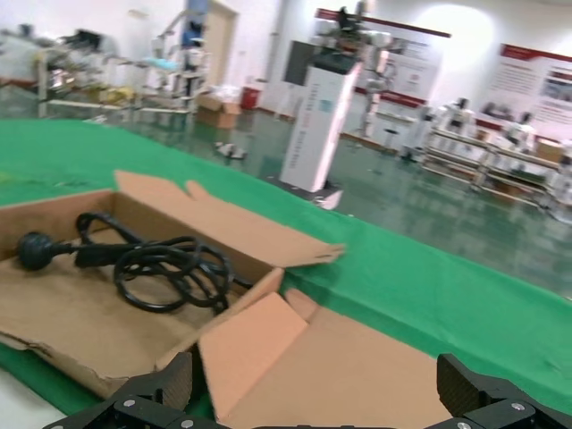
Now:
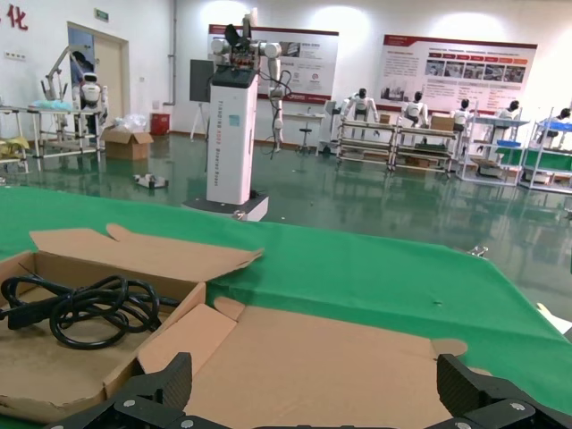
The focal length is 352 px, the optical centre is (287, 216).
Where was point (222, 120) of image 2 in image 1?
[314, 103]
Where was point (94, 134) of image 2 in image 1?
[189, 97]
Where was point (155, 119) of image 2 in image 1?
[246, 93]
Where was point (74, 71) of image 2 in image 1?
[185, 34]
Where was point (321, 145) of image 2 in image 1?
[404, 150]
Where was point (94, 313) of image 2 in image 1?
[158, 271]
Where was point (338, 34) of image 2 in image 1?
[450, 36]
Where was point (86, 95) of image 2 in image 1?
[189, 58]
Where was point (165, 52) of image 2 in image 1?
[269, 30]
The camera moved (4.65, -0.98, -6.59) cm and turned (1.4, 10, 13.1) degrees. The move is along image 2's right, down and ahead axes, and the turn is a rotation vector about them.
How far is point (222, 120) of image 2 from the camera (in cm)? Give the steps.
In image 1: (314, 103)
Lens distortion: small
With the camera's turn undone = (314, 103) rotated by (-1.4, -10, -13.1) degrees = (228, 115)
Parallax in x = 228 - 222 = 6 px, too small to triangulate
Depth by eye ≈ 254.7 cm
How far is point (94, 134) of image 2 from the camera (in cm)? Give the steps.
In image 1: (189, 97)
Lens distortion: small
With the camera's turn undone = (189, 97) rotated by (-1.4, -10, -13.1) degrees = (94, 132)
Parallax in y = 132 - 134 = -2 px, too small to triangulate
Depth by eye ≈ 506.1 cm
